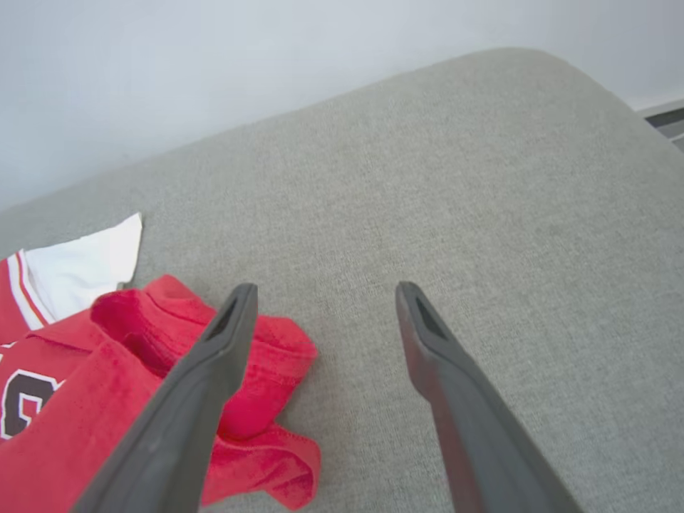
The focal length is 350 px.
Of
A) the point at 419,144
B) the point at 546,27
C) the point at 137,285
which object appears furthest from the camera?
the point at 546,27

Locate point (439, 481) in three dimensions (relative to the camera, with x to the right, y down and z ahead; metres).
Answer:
(0.046, 0.106, 0.164)

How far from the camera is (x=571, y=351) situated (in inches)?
7.26

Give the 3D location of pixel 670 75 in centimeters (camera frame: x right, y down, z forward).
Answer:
(56.4, -31.2, 57.6)

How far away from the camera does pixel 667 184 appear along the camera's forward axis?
9.24 inches

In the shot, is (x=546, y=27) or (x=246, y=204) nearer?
(x=246, y=204)

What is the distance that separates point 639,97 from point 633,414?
27.03 inches

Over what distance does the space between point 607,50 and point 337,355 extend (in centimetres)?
63.9

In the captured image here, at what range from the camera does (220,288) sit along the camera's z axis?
0.789ft

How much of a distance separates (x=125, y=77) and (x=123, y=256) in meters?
0.289

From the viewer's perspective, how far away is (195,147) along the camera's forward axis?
368 millimetres

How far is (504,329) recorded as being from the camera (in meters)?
0.196

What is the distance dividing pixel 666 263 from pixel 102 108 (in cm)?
59.8

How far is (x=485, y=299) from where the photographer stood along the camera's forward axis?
206 mm

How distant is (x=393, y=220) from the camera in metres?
0.247

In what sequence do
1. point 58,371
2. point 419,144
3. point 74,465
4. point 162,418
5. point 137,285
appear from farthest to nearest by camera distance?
point 419,144
point 137,285
point 58,371
point 74,465
point 162,418

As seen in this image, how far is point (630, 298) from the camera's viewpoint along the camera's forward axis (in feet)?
0.639

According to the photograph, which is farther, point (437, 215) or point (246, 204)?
point (246, 204)

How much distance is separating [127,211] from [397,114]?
264mm

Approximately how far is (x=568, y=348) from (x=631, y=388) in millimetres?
33

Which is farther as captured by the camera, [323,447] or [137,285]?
[137,285]

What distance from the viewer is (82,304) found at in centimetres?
23.9

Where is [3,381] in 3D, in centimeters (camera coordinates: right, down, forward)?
(-20.6, 7.6, 20.1)
